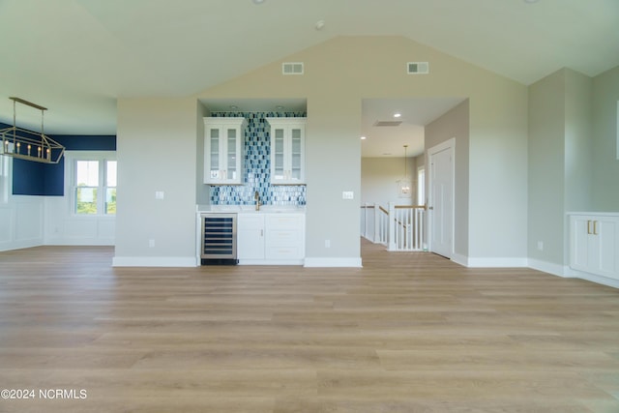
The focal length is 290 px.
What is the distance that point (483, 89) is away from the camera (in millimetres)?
4711

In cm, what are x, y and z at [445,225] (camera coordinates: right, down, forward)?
(265, 38, 561)

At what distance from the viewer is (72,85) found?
4.25 metres

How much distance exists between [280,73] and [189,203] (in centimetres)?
261

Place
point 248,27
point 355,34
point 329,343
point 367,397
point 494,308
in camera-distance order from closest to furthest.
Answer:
point 367,397, point 329,343, point 494,308, point 248,27, point 355,34

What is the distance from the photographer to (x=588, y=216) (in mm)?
3795

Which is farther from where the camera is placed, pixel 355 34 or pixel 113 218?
pixel 113 218

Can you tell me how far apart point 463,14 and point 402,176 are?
28.3 ft

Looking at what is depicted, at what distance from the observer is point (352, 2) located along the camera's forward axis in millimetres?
3848

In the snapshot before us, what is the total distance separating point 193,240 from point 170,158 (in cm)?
141

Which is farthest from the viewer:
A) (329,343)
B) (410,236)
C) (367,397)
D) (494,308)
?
(410,236)

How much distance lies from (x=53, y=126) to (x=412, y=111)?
25.9 feet

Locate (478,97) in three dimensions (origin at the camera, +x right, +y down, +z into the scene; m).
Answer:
(2.77, -1.79, 4.71)

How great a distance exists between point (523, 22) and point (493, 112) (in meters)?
1.36

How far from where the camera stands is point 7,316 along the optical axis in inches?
101

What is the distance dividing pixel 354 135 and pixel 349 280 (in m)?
2.29

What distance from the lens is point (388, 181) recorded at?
1209 centimetres

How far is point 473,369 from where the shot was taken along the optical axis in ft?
5.69

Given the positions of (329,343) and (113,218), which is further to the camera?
(113,218)

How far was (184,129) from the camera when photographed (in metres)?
4.75

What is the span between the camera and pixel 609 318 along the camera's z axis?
8.41ft

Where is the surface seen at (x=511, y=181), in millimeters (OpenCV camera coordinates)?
(3302, -412, 4703)

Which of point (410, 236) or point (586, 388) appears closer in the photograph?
point (586, 388)
